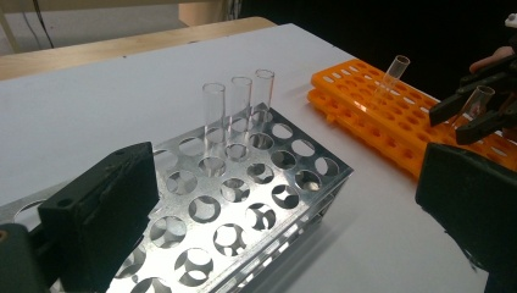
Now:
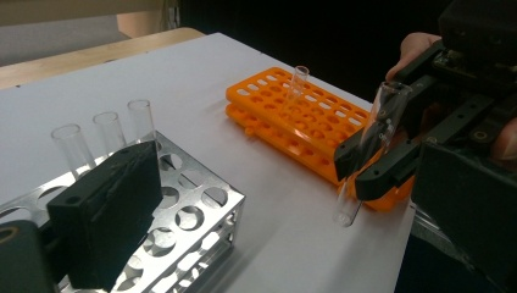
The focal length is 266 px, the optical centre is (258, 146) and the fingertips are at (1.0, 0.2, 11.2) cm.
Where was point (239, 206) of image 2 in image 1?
[345, 179]
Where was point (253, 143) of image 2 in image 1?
[332, 129]
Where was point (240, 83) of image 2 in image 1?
[324, 71]
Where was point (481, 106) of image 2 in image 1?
out of view
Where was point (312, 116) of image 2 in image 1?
[398, 109]
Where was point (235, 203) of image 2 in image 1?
[345, 174]
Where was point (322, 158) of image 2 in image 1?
[406, 150]
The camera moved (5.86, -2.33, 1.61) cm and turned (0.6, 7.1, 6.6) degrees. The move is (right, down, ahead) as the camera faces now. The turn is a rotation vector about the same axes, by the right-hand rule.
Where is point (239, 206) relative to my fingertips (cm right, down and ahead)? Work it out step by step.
Match in image 1: (345, 179)
Lens distortion: small
With the camera's turn undone = (345, 179) rotated by (-0.6, -7.1, -6.6) degrees = (313, 173)
Shift in x = 313 - 239 = 74 px
Pixels from centre = 313 - 258 = 55 px
Depth = (focal length × move right - pixels from centre × move ahead) / shift = (266 × 5.86 - 55 × 1.61) / 74 = (1558.76 - 88.55) / 74 = 1470.21 / 74 = 19.9 cm
Right of the camera = (x - centre x) × depth / focal length = (239 - 258) × 19.9 / 266 = -1.4 cm
Down from the camera = (y - centre y) × depth / focal length = (206 - 146) × 19.9 / 266 = 4.5 cm
Offset = (right, down, depth) - fingertips = (-1.4, 4.5, 19.9) - (1.0, 0.2, 11.2) = (-2.4, 4.3, 8.7) cm
Between the fingers? no
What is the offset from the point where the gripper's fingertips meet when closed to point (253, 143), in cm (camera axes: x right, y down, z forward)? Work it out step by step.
Match in image 1: (332, 129)
Lens distortion: small
With the camera's turn undone = (332, 129) rotated by (-0.6, -7.1, -6.6) degrees = (295, 126)
Shift in x = 295 - 253 = 42 px
Pixels from centre = 295 - 258 = 37 px
Depth = (focal length × move right - pixels from centre × move ahead) / shift = (266 × 5.86 - 37 × 1.61) / 42 = (1558.76 - 59.57) / 42 = 1499.19 / 42 = 35.7 cm
Right of the camera = (x - centre x) × depth / focal length = (253 - 258) × 35.7 / 266 = -0.7 cm
Down from the camera = (y - centre y) × depth / focal length = (143 - 146) × 35.7 / 266 = -0.4 cm
Offset = (right, down, depth) - fingertips = (-0.7, -0.4, 35.7) - (1.0, 0.2, 11.2) = (-1.7, -0.6, 24.5) cm
Between the fingers? no
